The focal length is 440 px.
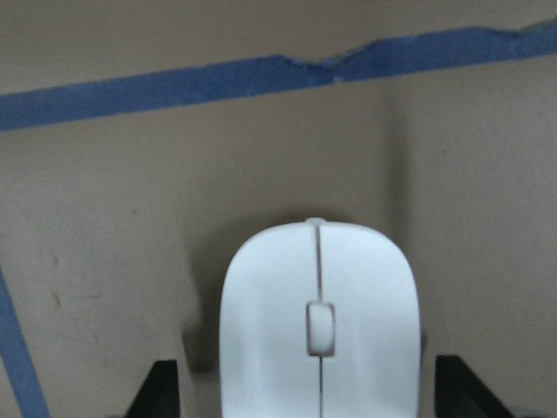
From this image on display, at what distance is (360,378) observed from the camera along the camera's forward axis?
0.407 ft

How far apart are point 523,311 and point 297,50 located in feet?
0.364

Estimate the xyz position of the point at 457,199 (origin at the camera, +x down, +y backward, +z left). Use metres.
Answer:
(-0.003, -0.135, -0.054)

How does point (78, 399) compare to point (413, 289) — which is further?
point (78, 399)

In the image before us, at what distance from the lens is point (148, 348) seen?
0.490 ft

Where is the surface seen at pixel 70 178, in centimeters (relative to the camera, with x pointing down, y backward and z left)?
(-0.9, -13.2, 6.2)

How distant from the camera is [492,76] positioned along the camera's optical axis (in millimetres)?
125

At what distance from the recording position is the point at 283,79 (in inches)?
4.90

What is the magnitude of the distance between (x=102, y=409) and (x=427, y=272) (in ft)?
0.404

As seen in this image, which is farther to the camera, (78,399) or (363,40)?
(78,399)

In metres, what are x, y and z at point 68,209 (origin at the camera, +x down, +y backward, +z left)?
(0.000, -0.135, 0.065)

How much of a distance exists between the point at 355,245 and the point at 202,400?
83mm

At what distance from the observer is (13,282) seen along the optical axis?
142 mm

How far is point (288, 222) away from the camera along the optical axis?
0.137 meters

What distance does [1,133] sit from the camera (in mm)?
128

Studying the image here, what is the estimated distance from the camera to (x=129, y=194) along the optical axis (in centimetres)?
13.4

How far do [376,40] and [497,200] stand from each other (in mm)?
61

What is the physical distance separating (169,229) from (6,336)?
0.070 metres

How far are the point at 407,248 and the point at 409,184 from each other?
21mm

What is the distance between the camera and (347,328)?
0.122 metres
